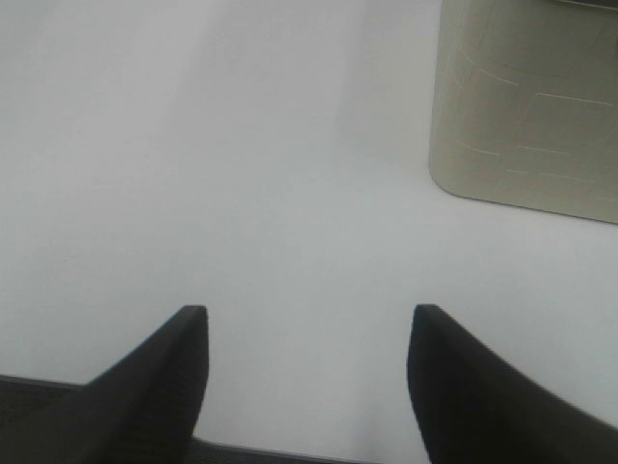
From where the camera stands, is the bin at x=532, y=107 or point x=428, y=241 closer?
bin at x=532, y=107
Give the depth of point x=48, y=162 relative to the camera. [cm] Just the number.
41
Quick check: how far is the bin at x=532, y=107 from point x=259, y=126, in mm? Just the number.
230
